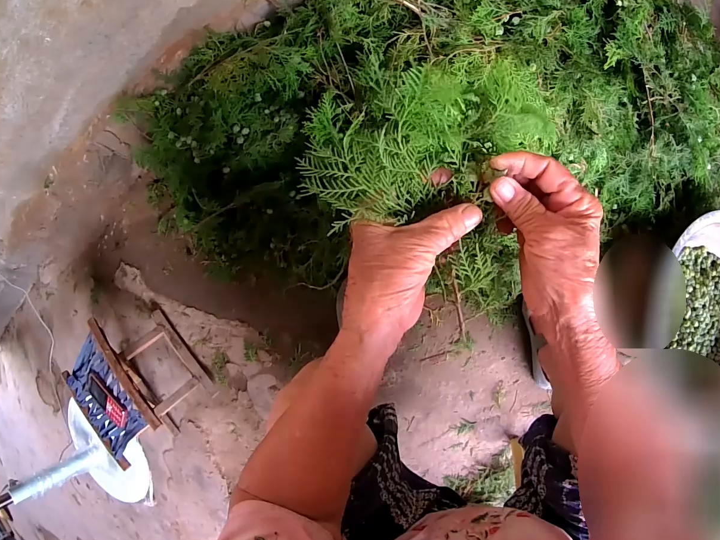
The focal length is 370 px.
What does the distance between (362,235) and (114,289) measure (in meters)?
0.99

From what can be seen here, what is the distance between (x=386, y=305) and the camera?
0.23 metres

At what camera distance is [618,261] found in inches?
27.58

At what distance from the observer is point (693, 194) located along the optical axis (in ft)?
1.79

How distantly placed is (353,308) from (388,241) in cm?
5.0

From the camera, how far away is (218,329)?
2.696 feet

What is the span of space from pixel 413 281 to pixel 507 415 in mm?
606

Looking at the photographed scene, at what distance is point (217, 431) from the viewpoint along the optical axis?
831 millimetres

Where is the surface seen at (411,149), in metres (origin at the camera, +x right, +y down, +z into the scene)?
(0.035, -0.086, 0.252)

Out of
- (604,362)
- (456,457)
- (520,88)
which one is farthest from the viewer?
(456,457)

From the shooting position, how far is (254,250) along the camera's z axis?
2.589ft

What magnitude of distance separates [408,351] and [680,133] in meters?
0.72

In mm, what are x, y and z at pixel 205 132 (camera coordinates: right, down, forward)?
(-307, -258, 629)

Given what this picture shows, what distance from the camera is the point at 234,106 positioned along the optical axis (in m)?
0.62

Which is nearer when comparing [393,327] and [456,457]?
[393,327]

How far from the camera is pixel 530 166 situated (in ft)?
0.73

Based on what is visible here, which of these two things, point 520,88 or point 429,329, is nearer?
point 520,88

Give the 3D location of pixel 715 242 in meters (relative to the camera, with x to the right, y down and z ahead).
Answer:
(0.809, -0.057, 0.544)

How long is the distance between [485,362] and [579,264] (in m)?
0.55

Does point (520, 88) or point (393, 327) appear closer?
point (393, 327)

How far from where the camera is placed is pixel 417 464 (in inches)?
28.34

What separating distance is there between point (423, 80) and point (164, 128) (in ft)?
1.60

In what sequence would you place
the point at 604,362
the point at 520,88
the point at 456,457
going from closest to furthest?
the point at 604,362
the point at 520,88
the point at 456,457
